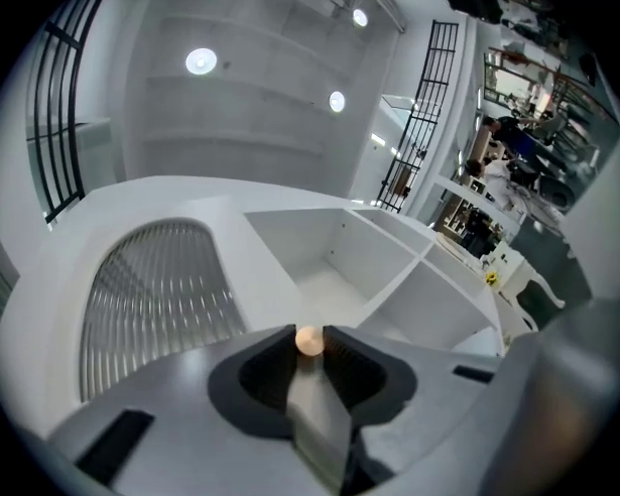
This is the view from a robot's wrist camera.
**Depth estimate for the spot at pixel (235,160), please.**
Roughly 365.7 centimetres from the viewpoint.

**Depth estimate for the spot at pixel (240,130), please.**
Roughly 324.9 centimetres from the viewpoint.

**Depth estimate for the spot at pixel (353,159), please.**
Roughly 493.0 centimetres from the viewpoint.

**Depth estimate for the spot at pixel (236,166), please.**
Roughly 376.5 centimetres from the viewpoint.

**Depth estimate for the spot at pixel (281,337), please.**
Roughly 8.7 centimetres from the viewpoint.

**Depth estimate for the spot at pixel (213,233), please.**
Roughly 18.4 centimetres from the viewpoint.

